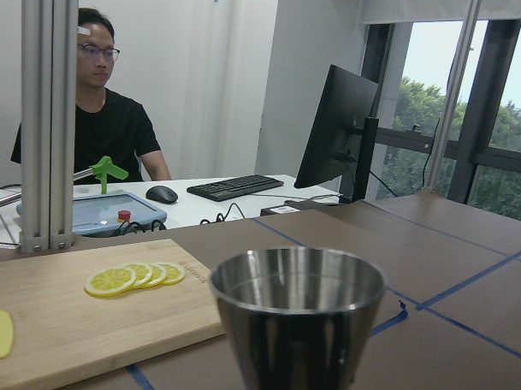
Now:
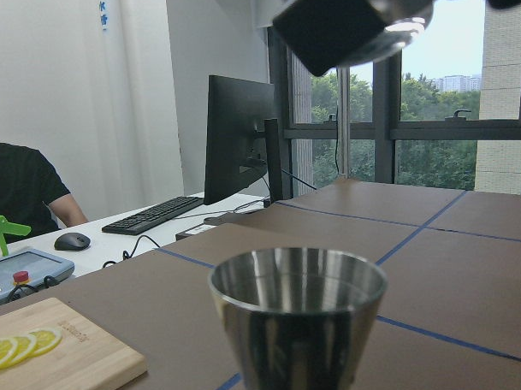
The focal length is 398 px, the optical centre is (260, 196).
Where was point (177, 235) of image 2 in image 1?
[262, 210]
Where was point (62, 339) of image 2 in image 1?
[185, 276]
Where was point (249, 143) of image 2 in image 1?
[345, 137]
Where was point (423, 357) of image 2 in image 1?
[517, 377]
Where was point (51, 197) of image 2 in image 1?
[144, 150]
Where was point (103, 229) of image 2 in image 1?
[188, 189]
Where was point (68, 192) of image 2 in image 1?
[158, 149]
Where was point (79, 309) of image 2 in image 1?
[190, 255]
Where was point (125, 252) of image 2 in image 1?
[220, 215]
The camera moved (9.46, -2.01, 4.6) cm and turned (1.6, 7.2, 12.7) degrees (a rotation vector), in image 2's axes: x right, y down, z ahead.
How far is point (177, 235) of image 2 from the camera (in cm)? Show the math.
Match in image 1: (262, 210)
Lens distortion: small
Corrected for the turn = (262, 210) rotated by (-1.6, -7.2, -12.7) degrees = (216, 226)
Disparity in x = 216 − 177 = 39 px
Pixels from centre = 216 − 260 = -44 px
Depth = (focal length × move right − pixels from centre × move ahead) / disparity = (398 × 9.46 − (-44) × 4.6) / 39 = (3765.08 − (-202.4)) / 39 = 3967.48 / 39 = 101.7 cm
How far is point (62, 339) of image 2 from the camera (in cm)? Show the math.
Match in image 1: (185, 276)
Lens distortion: small
Corrected for the turn = (185, 276) rotated by (-1.6, -7.2, -12.7) degrees = (153, 311)
Disparity in x = 153 − 62 = 91 px
Pixels from centre = 153 − 260 = -107 px
Depth = (focal length × move right − pixels from centre × move ahead) / disparity = (398 × 9.46 − (-107) × 4.6) / 91 = (3765.08 − (-492.2)) / 91 = 4257.28 / 91 = 46.8 cm
